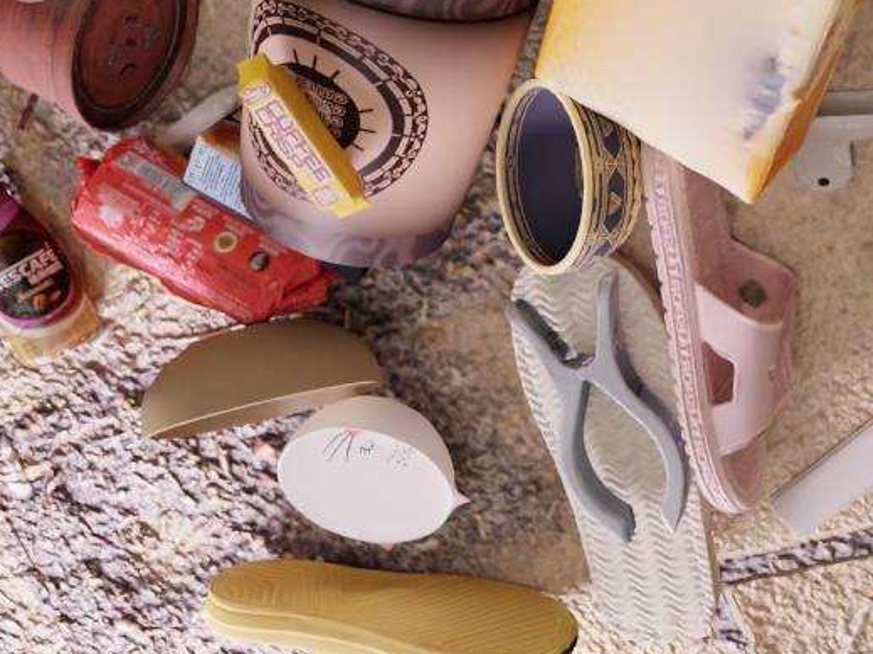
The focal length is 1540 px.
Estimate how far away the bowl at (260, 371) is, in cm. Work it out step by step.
Edges: (140, 405), (372, 351)
Physical size: about 15.0 cm
Size in the image = sqrt((372 - 140)^2 + (405 - 351)^2) = 238 px
Depth = focal length * physical size / size in the image = 1540 * 15.0 / 238 = 97.1 cm
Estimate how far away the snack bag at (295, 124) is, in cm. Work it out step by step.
Edges: (244, 59), (351, 215)
Physical size: about 9.8 cm
Size in the image = sqrt((351 - 244)^2 + (215 - 59)^2) = 189 px
Depth = focal length * physical size / size in the image = 1540 * 9.8 / 189 = 79.9 cm
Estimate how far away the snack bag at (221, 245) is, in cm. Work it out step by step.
Edges: (77, 158), (305, 310)
Physical size: about 17.5 cm
Size in the image = sqrt((305 - 77)^2 + (310 - 158)^2) = 274 px
Depth = focal length * physical size / size in the image = 1540 * 17.5 / 274 = 98.4 cm
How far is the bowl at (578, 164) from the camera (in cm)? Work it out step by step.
Edges: (539, 80), (539, 271)
Physical size: about 11.1 cm
Size in the image = 271 - 80 = 191 px
Depth = focal length * physical size / size in the image = 1540 * 11.1 / 191 = 89.5 cm
